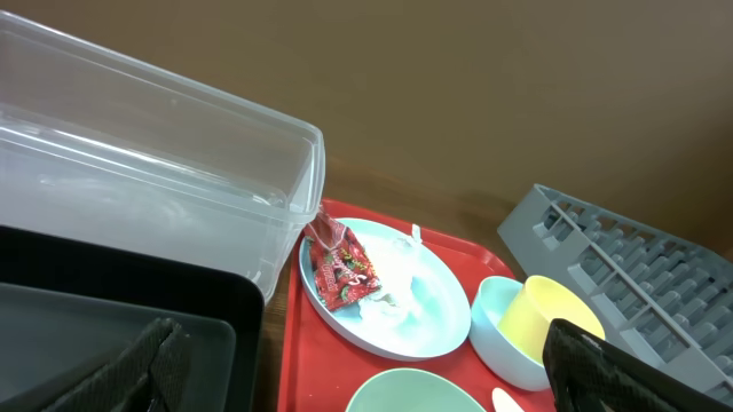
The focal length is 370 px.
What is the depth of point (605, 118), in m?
0.64
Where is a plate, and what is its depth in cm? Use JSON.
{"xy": [435, 315], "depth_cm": 38.0}
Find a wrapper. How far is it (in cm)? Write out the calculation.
Pixel: (343, 269)
Endpoints: (311, 265), (360, 244)
Apparent span = sqrt((360 - 311)^2 + (265 - 244)^2) = 53 px
Actual span ≈ 5.1 cm
Distance = focal length * actual span / apparent span = 370 * 5.1 / 53 = 35.6 cm
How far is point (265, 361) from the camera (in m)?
0.27
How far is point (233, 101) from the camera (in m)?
0.38
